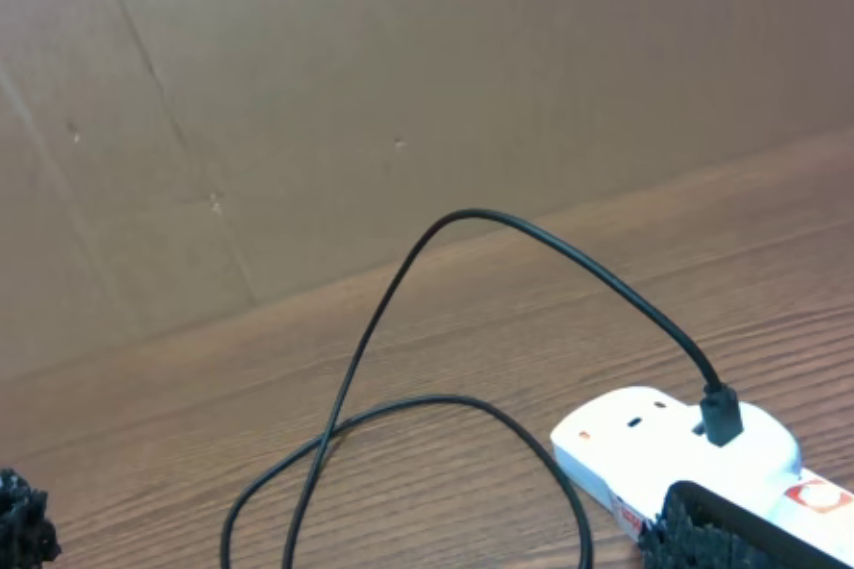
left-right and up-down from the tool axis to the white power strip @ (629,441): right: 13 centimeters, down: 12 centimeters
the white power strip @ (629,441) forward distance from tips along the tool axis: 16 centimeters
